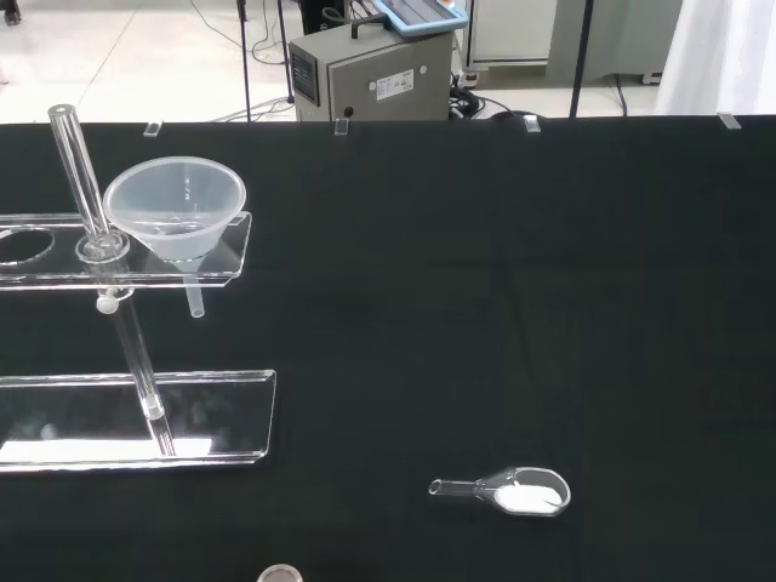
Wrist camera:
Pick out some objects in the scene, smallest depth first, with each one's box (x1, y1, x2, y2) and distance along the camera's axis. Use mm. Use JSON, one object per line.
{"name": "translucent plastic funnel", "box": [104, 156, 246, 318], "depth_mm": 520}
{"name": "clear plastic scoop", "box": [429, 467, 571, 517], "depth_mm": 576}
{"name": "clear acrylic funnel stand", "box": [0, 105, 275, 472], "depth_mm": 641}
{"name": "white curtain", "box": [656, 0, 776, 115], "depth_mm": 1286}
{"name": "gray metal box", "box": [290, 24, 452, 121], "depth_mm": 1910}

